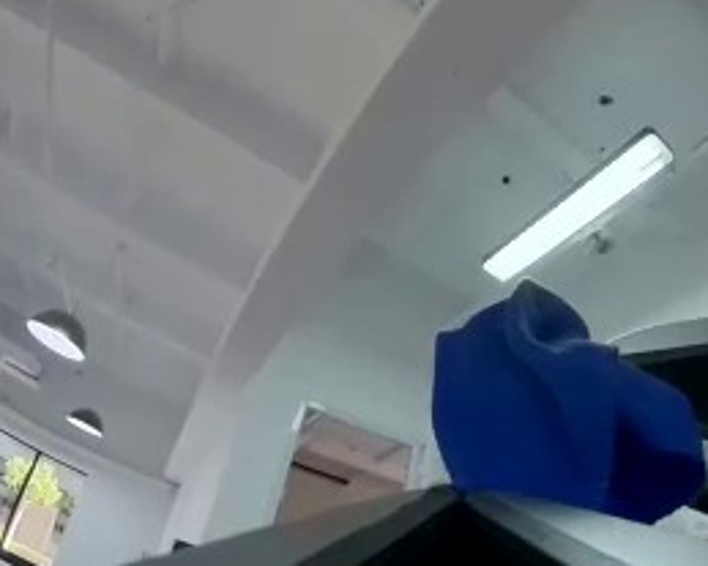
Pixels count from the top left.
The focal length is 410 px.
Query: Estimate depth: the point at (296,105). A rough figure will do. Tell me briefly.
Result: From where the picture was taken, the point at (296,105) is about 2.7 metres away.
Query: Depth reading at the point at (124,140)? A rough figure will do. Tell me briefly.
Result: Relative to the camera, the point at (124,140) sits at a depth of 3.1 metres.
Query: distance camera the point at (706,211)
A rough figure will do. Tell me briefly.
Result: The point at (706,211) lies at roughly 2.0 metres from the camera.
